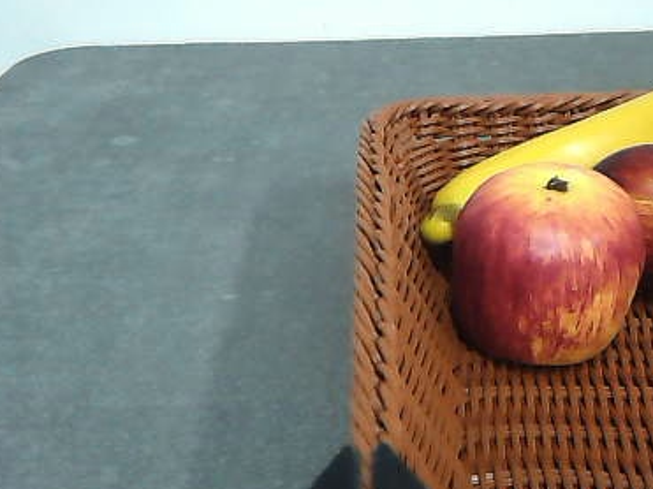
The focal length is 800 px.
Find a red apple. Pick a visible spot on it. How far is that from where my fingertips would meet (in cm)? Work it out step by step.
Where the fingertips would meet: pixel (373, 469), depth ≈ 12.3 cm
Red apple: pixel (548, 245), depth ≈ 27.1 cm
Forward = object depth - fingertip depth = 27.1 - 12.3 = 14.8 cm
Right of the fingertips ≈ 6.1 cm
Down from the fingertips ≈ -4.1 cm
Total distance = sqrt(forward^2 + right^2 + down^2) = sqrt(14.8^2 + 6.1^2 + (-4.1)^2) = 16.5 cm
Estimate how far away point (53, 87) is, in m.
0.61
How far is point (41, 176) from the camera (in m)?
0.47
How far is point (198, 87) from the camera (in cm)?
60.4
